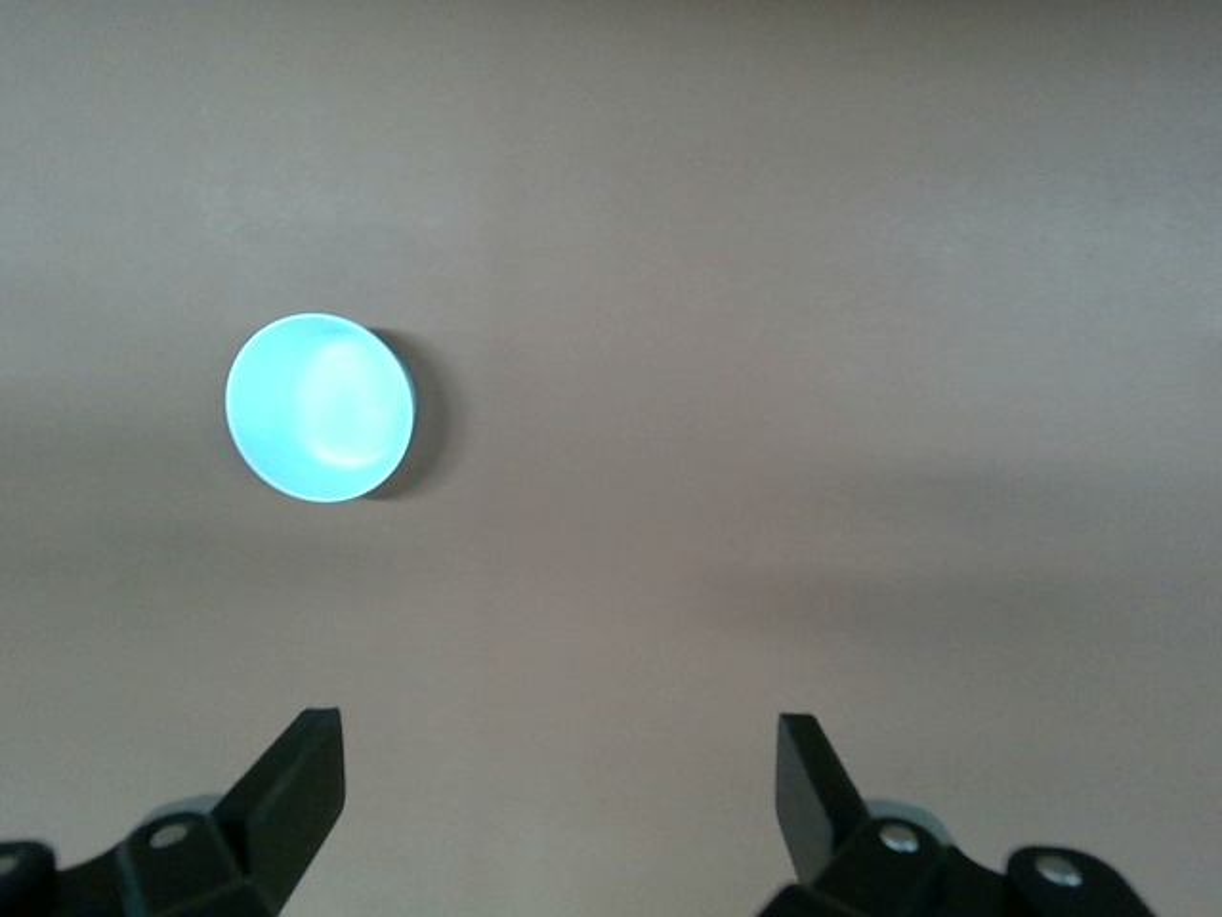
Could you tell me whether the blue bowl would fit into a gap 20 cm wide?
yes
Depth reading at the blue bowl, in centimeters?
50 cm
